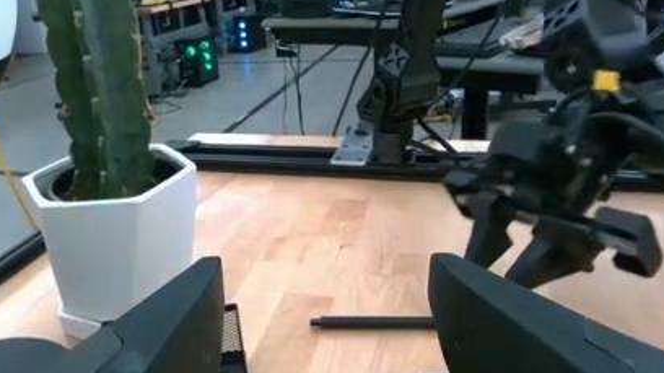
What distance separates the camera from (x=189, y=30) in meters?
4.97

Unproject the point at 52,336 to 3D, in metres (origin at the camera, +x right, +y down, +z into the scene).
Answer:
(-0.248, 0.133, 0.443)

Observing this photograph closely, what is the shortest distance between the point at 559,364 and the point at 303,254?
50.2 cm

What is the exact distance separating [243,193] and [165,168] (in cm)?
25.8

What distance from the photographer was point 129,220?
380 mm

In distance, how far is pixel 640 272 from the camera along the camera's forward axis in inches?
16.02

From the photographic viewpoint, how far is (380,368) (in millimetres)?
406

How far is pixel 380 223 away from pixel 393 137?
164 mm

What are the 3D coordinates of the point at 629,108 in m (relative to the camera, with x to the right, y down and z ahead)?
(0.227, -0.060, 0.430)

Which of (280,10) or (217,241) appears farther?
(280,10)

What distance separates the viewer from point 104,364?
0.200 ft

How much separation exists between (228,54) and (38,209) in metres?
5.70

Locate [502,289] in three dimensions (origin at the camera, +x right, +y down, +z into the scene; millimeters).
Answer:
(27, 17, 89)

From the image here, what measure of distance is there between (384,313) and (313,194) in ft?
0.88

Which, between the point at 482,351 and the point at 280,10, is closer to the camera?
the point at 482,351

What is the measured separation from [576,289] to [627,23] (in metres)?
0.23

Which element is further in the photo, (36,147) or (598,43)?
(36,147)

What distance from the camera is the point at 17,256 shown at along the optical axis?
21.53 inches

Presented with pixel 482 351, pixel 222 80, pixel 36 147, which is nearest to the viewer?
pixel 482 351

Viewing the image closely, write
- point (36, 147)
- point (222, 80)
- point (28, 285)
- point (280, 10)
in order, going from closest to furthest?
point (28, 285) < point (280, 10) < point (36, 147) < point (222, 80)

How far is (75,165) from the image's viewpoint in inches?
15.95

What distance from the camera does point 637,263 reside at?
40.4 centimetres

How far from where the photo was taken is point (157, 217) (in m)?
0.40
